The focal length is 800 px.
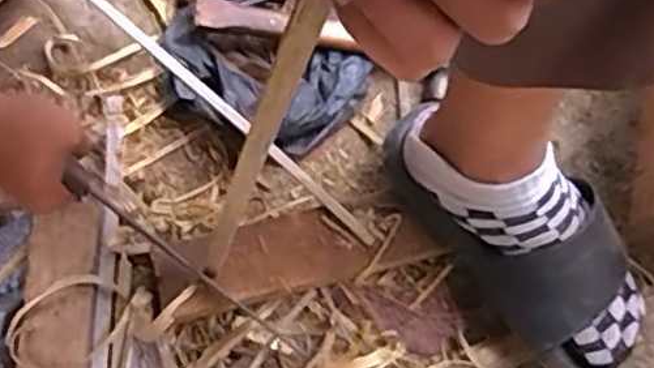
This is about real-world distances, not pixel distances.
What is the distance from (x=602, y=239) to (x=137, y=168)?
0.397 meters

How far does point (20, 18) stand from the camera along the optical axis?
2.469 feet

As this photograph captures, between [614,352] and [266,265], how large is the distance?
0.285 metres

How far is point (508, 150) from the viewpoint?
22.28 inches

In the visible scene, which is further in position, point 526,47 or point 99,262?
point 99,262

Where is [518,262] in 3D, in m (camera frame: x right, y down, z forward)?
(0.150, 0.063, 0.649)

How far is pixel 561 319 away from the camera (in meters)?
0.644

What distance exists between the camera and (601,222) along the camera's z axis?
0.676 m

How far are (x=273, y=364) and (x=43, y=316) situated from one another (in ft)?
0.662

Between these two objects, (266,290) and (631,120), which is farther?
(631,120)

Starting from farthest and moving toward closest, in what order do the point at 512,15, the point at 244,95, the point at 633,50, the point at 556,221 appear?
the point at 244,95
the point at 556,221
the point at 633,50
the point at 512,15

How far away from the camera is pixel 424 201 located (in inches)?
27.03

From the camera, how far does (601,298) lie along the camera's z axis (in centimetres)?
65.0

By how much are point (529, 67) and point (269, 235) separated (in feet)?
0.898

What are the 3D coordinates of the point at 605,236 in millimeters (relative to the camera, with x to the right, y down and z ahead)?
(220, 43, 667)

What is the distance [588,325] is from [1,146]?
0.466m

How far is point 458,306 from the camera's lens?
2.384 ft

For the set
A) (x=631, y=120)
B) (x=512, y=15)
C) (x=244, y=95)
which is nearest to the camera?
(x=512, y=15)

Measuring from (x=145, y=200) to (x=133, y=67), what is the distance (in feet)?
0.448

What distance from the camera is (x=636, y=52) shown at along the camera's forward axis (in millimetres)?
432

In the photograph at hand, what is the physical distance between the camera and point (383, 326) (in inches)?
27.60

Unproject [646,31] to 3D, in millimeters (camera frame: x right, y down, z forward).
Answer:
(157, -74, 421)

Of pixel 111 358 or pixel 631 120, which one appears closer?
pixel 111 358
